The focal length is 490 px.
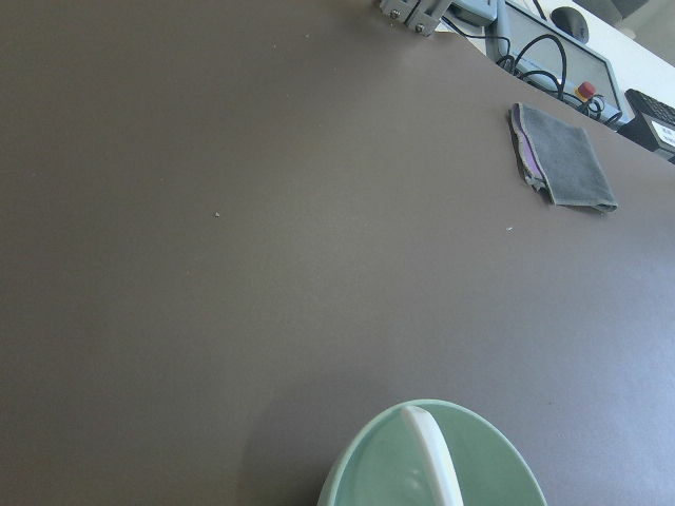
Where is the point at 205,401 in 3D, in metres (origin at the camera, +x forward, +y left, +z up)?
(0.264, 0.071, -0.079)

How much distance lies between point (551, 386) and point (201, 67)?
1.211 ft

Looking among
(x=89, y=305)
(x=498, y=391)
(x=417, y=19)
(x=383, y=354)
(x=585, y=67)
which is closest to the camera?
(x=89, y=305)

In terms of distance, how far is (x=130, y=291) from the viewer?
274 millimetres

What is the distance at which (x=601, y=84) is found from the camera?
0.968 metres

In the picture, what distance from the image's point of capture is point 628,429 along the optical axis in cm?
39.9

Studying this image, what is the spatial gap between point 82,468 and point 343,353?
6.11 inches

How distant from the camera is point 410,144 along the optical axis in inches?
17.77

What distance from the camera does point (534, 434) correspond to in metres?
0.353

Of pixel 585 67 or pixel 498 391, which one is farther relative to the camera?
pixel 585 67

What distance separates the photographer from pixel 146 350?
0.862ft

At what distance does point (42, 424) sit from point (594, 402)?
38.7cm

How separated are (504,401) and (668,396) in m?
0.199

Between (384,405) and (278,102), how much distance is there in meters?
0.250

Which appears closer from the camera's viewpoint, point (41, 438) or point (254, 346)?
point (41, 438)

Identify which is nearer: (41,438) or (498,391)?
(41,438)

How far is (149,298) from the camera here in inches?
10.91

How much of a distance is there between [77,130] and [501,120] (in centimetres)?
42.6

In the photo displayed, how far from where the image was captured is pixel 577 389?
39.5cm

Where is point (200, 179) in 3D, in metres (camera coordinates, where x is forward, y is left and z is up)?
(0.331, 0.092, 0.051)

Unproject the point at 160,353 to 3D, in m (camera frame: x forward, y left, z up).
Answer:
(0.266, 0.096, -0.054)

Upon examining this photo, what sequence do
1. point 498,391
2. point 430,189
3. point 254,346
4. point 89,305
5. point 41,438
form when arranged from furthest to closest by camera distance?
1. point 430,189
2. point 498,391
3. point 254,346
4. point 89,305
5. point 41,438

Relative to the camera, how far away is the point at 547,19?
3.438 ft
